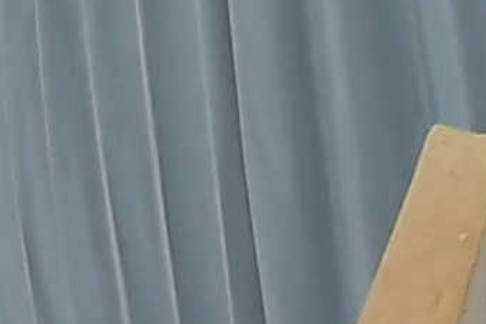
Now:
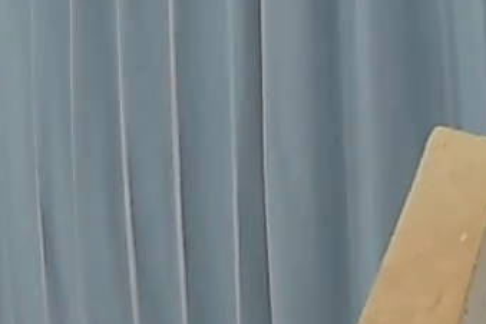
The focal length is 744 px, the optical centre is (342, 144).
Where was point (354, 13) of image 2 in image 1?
[322, 9]
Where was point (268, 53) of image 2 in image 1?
[240, 56]
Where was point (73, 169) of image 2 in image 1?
[53, 191]
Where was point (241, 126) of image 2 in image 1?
[219, 131]
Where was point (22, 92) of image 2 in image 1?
out of view
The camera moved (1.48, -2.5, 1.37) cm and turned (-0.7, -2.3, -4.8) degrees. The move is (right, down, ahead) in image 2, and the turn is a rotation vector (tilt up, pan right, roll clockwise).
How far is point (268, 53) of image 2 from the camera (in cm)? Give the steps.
Match in image 1: (240, 56)
Lens distortion: small
Without the rotation = (240, 56) rotated by (0.7, 2.3, 4.8) degrees = (278, 40)
Shift in y = 40 - 53 = -13 px
Pixels from centre = 40 - 144 = -104 px
Depth = (focal length * move down - pixels from centre * move ahead) / shift = (744 * (-2.5) - (-104) * 1.37) / (-13) = (-1860 - (-142.48)) / (-13) = -1717.52 / (-13) = 132.1 cm
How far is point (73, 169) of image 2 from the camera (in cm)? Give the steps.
Match in image 1: (53, 191)
Lens distortion: too large to triangulate
Depth ~ 179.0 cm
